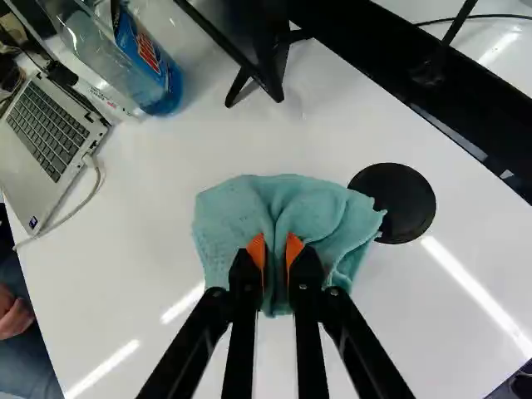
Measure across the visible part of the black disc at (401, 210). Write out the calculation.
True size ≈ 8.8 cm
Edges: (377, 163), (416, 238)
Size in the image = sqrt((416 - 377)^2 + (238 - 163)^2) = 85 px
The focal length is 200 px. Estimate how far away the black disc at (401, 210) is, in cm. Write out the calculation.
Depth = focal length * true size / size in the image = 200 * 8.8 / 85 = 20.7 cm
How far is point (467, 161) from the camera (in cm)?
20.2
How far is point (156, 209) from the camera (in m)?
0.275
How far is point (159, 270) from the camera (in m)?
0.256
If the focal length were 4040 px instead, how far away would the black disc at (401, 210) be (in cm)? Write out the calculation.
Depth = focal length * true size / size in the image = 4040 * 8.8 / 85 = 418.3 cm
